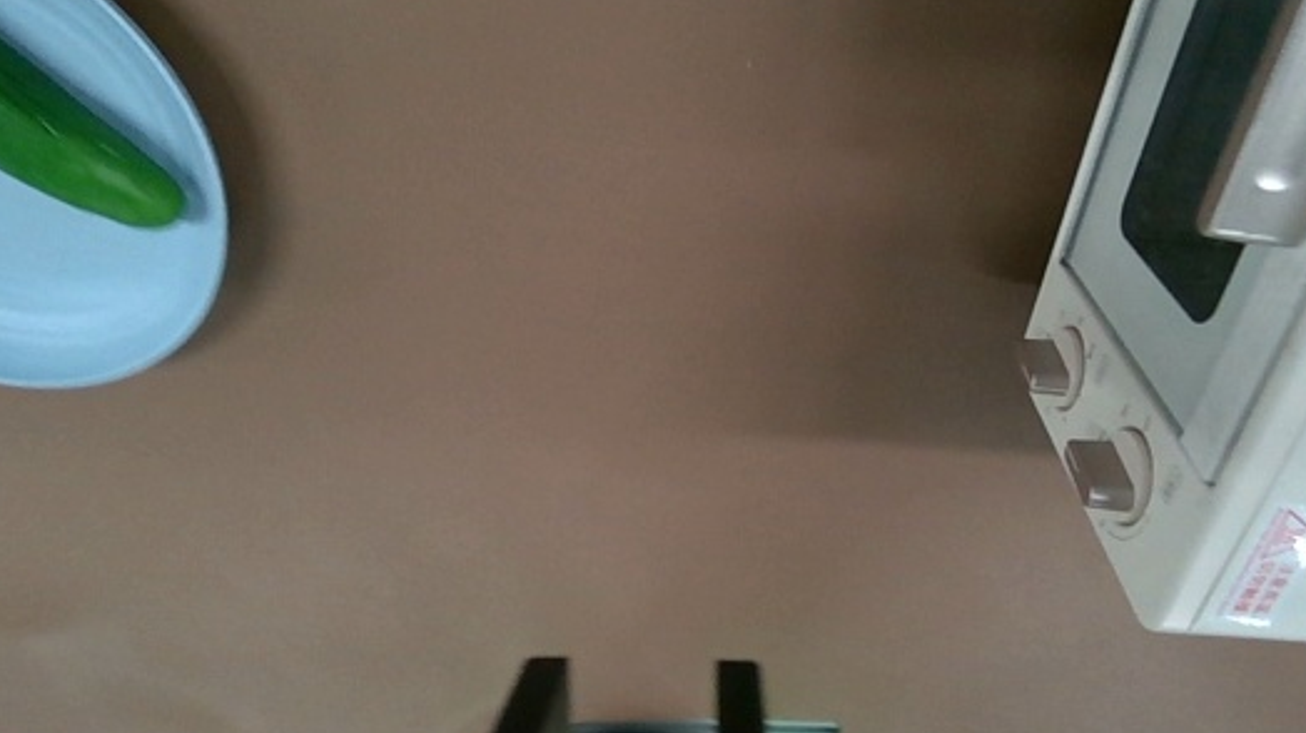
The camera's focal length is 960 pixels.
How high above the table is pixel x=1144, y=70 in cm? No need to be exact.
4 centimetres.
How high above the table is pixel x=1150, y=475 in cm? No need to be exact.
17 centimetres.
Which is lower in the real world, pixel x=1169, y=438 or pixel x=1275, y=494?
Pixel x=1169, y=438.
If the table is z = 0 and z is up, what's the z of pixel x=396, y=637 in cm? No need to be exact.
0 centimetres.
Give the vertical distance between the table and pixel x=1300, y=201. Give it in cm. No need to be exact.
19 centimetres.
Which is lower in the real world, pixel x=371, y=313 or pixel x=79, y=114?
Pixel x=371, y=313.
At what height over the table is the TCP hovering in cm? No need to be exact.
33 centimetres.
